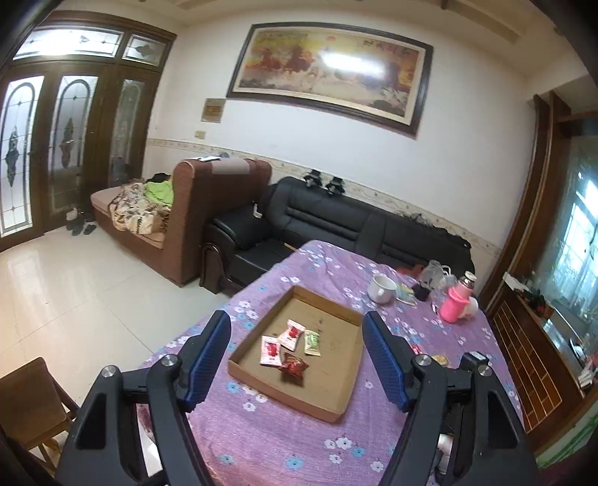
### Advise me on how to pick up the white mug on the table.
Grip it gently but firmly by its handle or sides and keep it upright in case there is something in it.

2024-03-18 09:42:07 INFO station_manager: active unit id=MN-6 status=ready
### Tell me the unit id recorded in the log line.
The unit id in the log line is MN-6.

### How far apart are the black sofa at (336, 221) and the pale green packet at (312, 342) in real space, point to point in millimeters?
1390 mm

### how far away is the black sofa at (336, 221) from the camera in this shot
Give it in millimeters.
1732 mm

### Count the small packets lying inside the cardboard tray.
Four packets

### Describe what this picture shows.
Two black robot grippers with blue pads reach over a table with a purple flowered cloth, where small packets lie in a cardboard tray, in a living room with a black sofa and a large framed picture.

